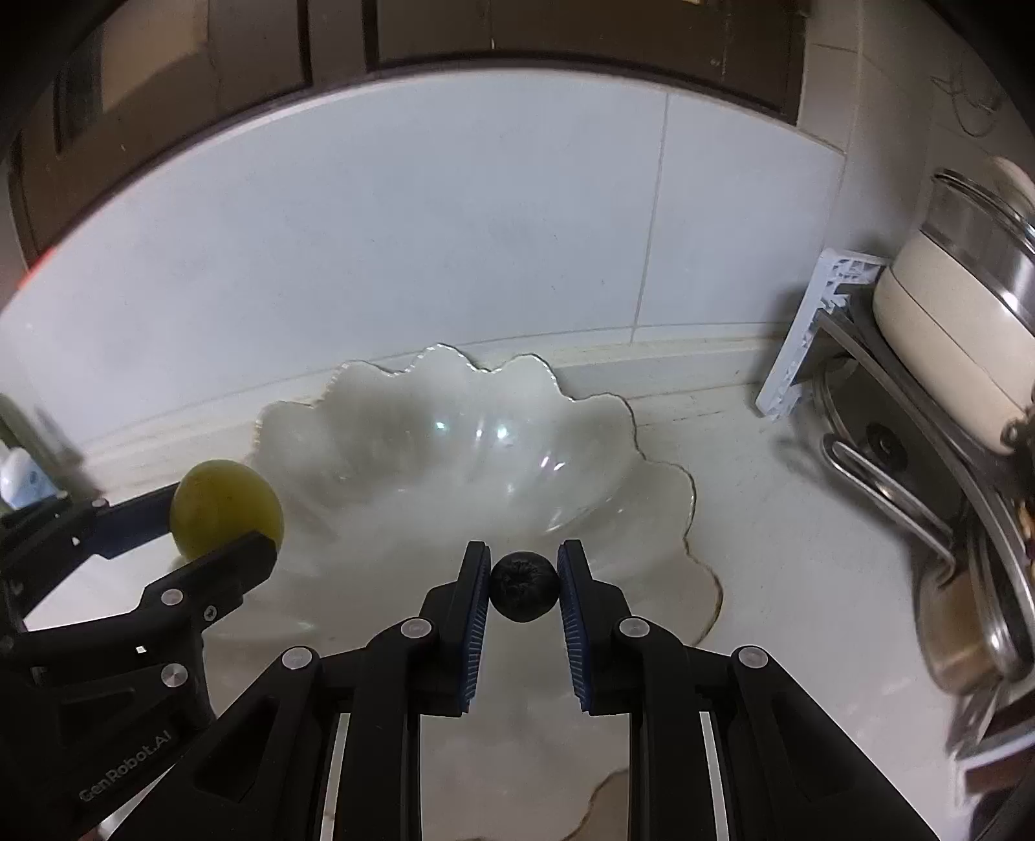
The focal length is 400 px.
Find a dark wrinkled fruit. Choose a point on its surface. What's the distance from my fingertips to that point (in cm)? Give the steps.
Where the fingertips would meet: pixel (526, 555), depth ≈ 12.9 cm
Dark wrinkled fruit: pixel (522, 582), depth ≈ 10.7 cm
Ahead = object depth - fingertip depth = 10.7 - 12.9 = -2.2 cm
Right of the fingertips ≈ -0.1 cm
Down from the fingertips ≈ 0.2 cm
Total distance = sqrt(ahead^2 + right^2 + down^2) = sqrt((-2.2)^2 + (-0.1)^2 + 0.2^2) = 2.2 cm
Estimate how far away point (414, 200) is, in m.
0.191
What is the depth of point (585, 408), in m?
0.239
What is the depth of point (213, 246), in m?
0.169
